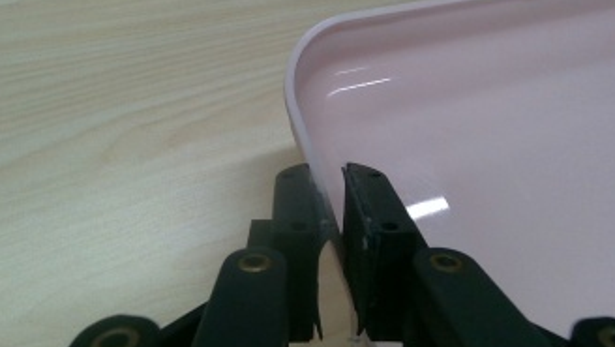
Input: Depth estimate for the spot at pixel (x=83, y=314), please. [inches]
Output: 7.3 inches
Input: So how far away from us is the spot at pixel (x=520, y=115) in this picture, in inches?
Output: 7.0 inches
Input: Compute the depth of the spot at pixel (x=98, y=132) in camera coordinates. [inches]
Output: 7.9 inches
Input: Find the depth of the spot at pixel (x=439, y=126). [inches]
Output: 6.7 inches
